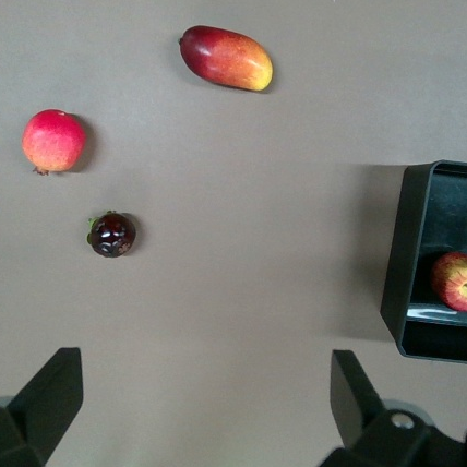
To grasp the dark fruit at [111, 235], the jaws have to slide left.
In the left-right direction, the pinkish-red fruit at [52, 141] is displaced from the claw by 21.1 cm to the left.
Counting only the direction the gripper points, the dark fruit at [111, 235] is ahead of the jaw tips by 39.1 cm.
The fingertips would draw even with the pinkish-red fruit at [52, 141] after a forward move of 36.4 cm.
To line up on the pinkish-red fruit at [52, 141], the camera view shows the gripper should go up.
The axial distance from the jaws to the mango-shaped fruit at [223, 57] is 36.5 cm.
